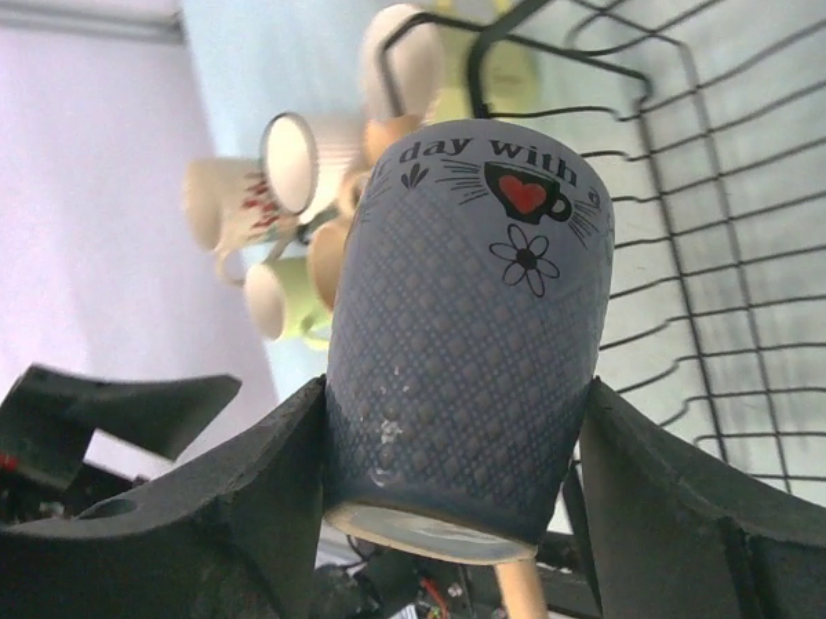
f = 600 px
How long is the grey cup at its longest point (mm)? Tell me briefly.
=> Probably 98 mm.
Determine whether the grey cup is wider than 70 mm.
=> No.
